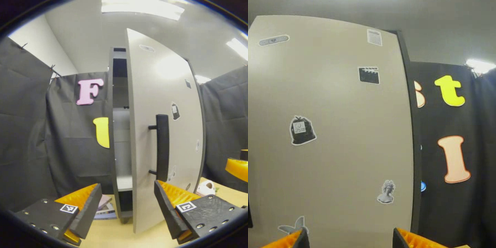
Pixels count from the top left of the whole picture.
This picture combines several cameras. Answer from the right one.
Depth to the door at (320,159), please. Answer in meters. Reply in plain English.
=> From the viewpoint of this photo, the door at (320,159) is 0.260 m away.
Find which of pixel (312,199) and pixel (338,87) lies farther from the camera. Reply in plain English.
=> Seen from the camera, of pixel (312,199) and pixel (338,87) the further one is pixel (338,87).
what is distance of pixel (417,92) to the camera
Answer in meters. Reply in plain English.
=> From where the picture was taken, pixel (417,92) is about 1.176 m away.
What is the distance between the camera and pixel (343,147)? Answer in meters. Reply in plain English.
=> The estimated depth of pixel (343,147) from the camera is 0.283 m.
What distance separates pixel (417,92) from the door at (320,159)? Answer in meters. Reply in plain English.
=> The actual distance between pixel (417,92) and the door at (320,159) is close to 1.046 m.
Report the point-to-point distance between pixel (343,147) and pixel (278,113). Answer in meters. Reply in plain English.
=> The direct distance between pixel (343,147) and pixel (278,113) works out to 0.124 m.
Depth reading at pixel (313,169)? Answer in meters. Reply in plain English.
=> The distance between the lens and pixel (313,169) is 0.250 m.
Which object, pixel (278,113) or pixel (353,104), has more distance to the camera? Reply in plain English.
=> Measured from the camera, the farther of pixel (278,113) and pixel (353,104) is pixel (353,104).
